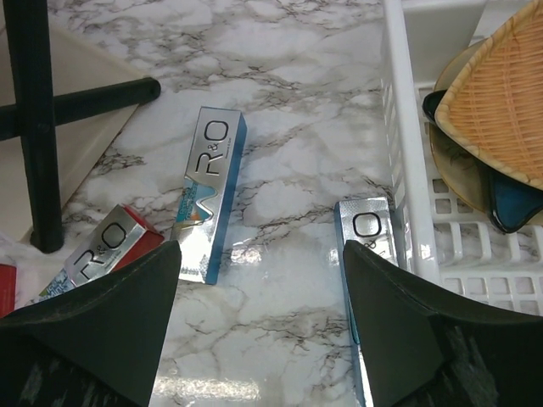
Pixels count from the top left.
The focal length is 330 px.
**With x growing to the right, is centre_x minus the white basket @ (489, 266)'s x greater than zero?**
no

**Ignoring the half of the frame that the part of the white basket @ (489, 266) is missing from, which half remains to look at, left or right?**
right

